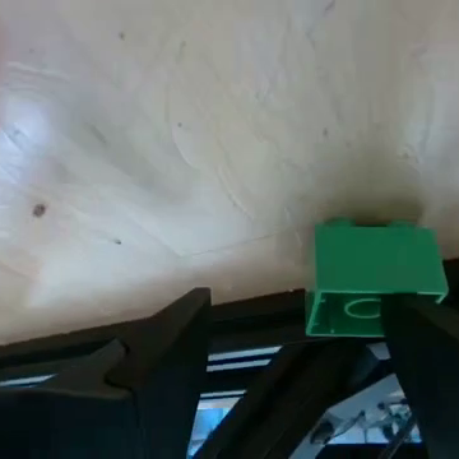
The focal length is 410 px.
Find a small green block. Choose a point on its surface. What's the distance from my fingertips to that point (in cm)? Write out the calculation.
Where the fingertips would meet: pixel (295, 303), depth ≈ 10.9 cm
Small green block: pixel (374, 278), depth ≈ 10.2 cm
Ahead = object depth - fingertip depth = 10.2 - 10.9 = -0.7 cm
Right of the fingertips ≈ 1.9 cm
Down from the fingertips ≈ -0.7 cm
Distance = sqrt(ahead^2 + right^2 + down^2) = sqrt((-0.7)^2 + 1.9^2 + (-0.7)^2) = 2.1 cm
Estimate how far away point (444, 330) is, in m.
0.076
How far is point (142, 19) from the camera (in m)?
0.073
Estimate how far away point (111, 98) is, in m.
0.087
